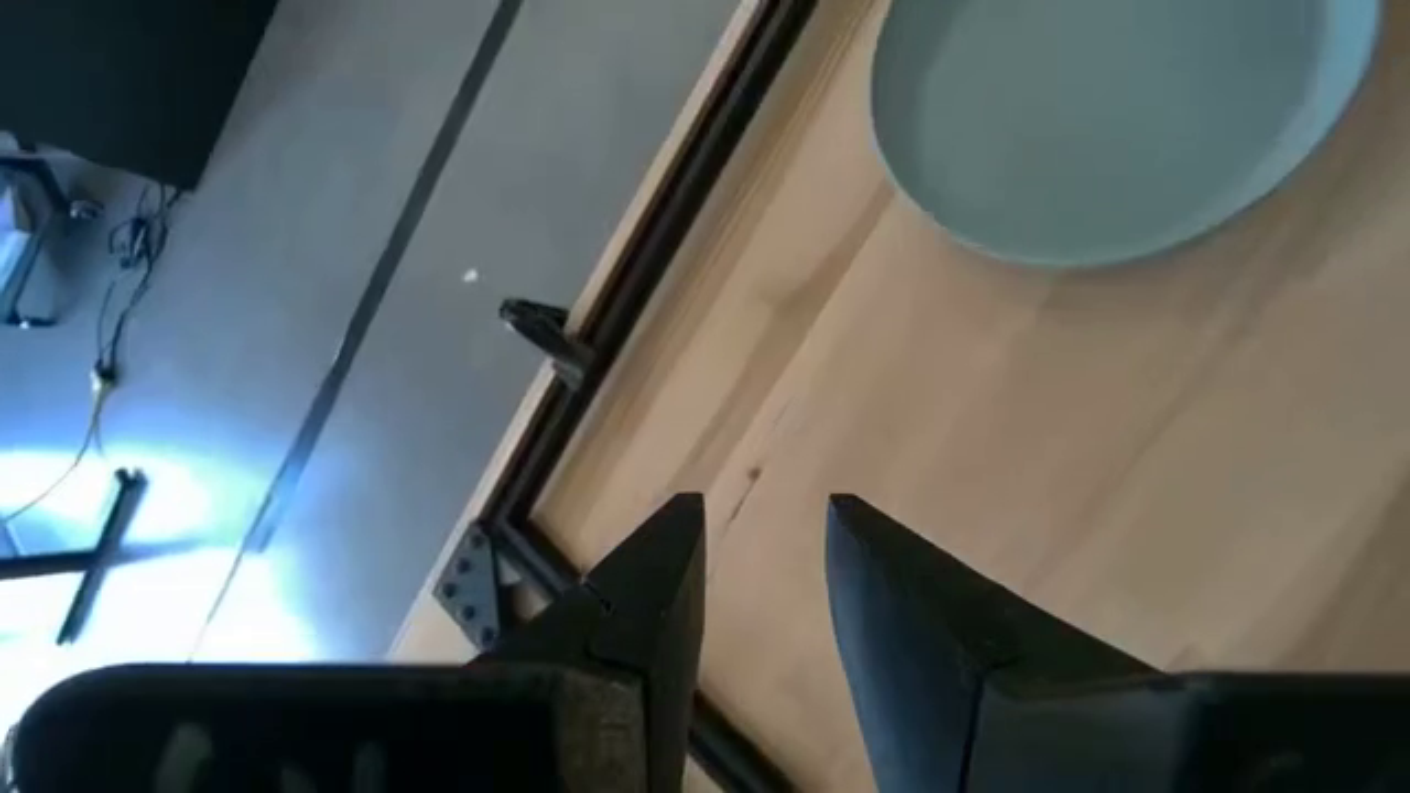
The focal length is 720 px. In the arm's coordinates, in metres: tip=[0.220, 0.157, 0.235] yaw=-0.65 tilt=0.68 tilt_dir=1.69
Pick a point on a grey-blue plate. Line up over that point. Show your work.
Grey-blue plate: pixel (1093, 122)
Spot straight below the gripper: (1004, 501)
Offset right in the image ≈ 0.047 m
Offset up in the image ≈ 0.166 m
Image right, in the arm's axes = (cos(yaw), sin(yaw)) = (cos(-0.65), sin(-0.65)) = (0.796, -0.605)
Image up, in the arm's axes = (-sin(yaw), cos(yaw)) = (0.605, 0.796)
Move = offset right * image right + offset up * image up = 0.047 * (0.796, -0.605) + 0.166 * (0.605, 0.796) = (0.138, 0.104) m
Target = tip + move = (0.220, 0.157) + (0.138, 0.104) = (0.358, 0.261) m
Length of the move = sqrt(0.138^2 + 0.104^2) = 0.173 m
Lined up to begin with (within 0.02 m)? 0.173 >= 0.02, so no
